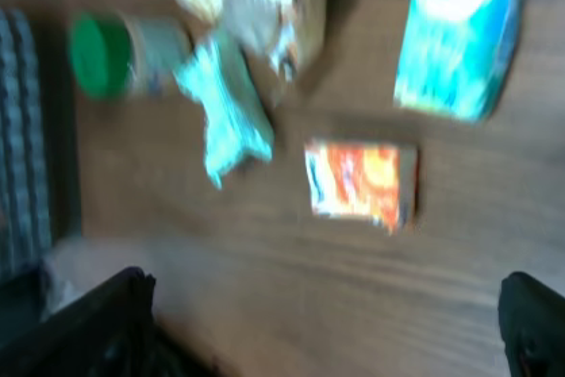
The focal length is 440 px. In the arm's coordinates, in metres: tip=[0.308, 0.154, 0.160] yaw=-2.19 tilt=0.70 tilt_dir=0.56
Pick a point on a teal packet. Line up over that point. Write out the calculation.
Teal packet: at (465, 3)
Spot straight below the gripper: (539, 153)
Gap right in the image: about -0.034 m
Gap up in the image: about 0.075 m
Image right, in the arm's axes = (cos(yaw), sin(yaw)) = (cos(-2.19), sin(-2.19)) = (-0.580, -0.814)
Image up, in the arm's axes = (-sin(yaw), cos(yaw)) = (0.814, -0.580)
Move = gap right * image right + gap up * image up = -0.034 * (-0.580, -0.814) + 0.075 * (0.814, -0.580) = (0.081, -0.016) m
New position = tip + move = (0.308, 0.154) + (0.081, -0.016) = (0.389, 0.138) m
Distance to move = sqrt(0.081^2 + (-0.016)^2) = 0.083 m
Already lined up (within 0.02 m)? 0.083 >= 0.02, so no
